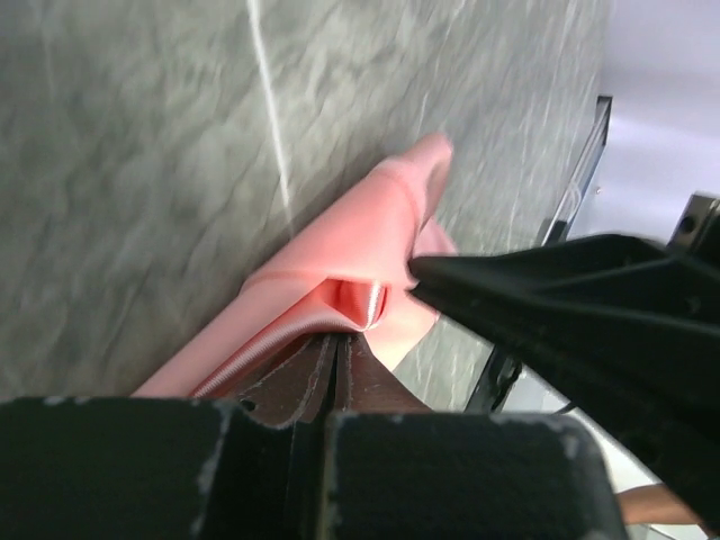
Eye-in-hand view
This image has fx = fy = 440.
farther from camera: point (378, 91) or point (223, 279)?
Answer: That would be point (378, 91).
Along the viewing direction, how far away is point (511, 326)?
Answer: The camera is 125 mm from point (511, 326).
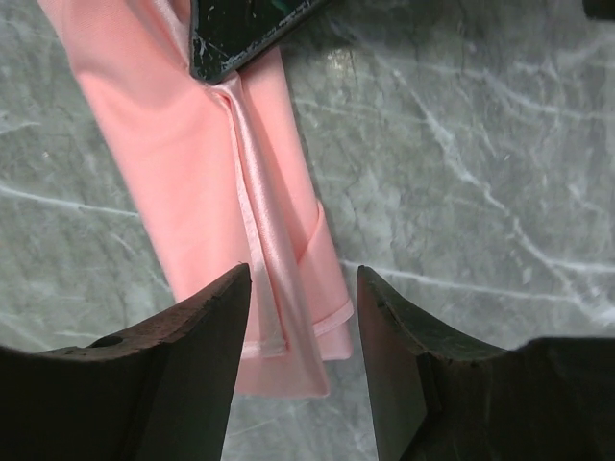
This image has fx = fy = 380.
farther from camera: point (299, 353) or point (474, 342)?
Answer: That would be point (299, 353).
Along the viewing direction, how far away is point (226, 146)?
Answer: The camera is 178 mm from point (226, 146).
